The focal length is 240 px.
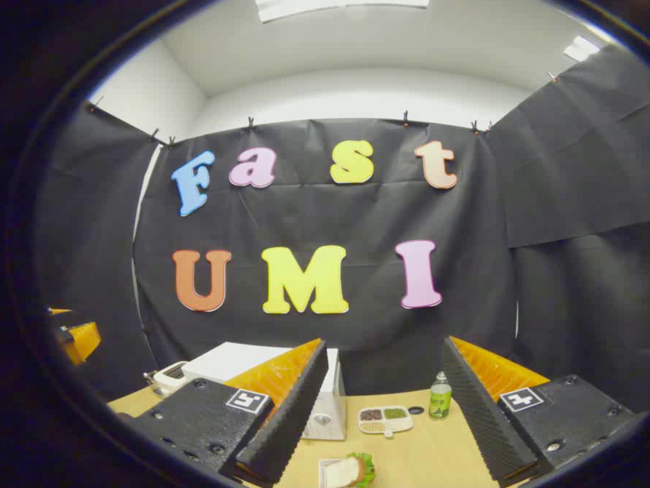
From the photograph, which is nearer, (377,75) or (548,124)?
(548,124)

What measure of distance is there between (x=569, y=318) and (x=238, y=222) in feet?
4.334

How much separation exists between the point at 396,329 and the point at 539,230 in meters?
0.690

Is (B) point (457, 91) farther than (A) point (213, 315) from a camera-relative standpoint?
Yes

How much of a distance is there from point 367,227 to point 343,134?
21.27 inches

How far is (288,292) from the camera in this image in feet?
2.917

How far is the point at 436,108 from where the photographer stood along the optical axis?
4.006ft

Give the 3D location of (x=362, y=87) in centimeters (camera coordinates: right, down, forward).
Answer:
(18.7, -132.2, 134.1)

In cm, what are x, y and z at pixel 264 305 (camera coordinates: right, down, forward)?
(-25.3, 27.6, 88.9)

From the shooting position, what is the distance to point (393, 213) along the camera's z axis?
2.881ft

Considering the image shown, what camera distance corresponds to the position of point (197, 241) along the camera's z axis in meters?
0.954

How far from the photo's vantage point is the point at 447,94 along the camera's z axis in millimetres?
1283

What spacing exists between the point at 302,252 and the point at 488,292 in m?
0.771

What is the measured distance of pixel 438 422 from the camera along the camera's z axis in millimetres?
402

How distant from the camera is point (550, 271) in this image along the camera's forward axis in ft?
1.620

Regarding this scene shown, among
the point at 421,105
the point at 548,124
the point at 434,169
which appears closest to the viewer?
the point at 548,124

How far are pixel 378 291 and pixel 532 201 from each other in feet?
2.378

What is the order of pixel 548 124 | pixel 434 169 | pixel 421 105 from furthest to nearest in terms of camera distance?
pixel 421 105 > pixel 434 169 > pixel 548 124

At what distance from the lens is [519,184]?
25.83 inches

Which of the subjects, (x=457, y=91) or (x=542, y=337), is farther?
(x=457, y=91)

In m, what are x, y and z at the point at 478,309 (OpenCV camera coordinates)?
(0.590, 0.297, 0.731)

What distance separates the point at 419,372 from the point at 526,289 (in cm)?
57.2

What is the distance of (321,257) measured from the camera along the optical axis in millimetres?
899
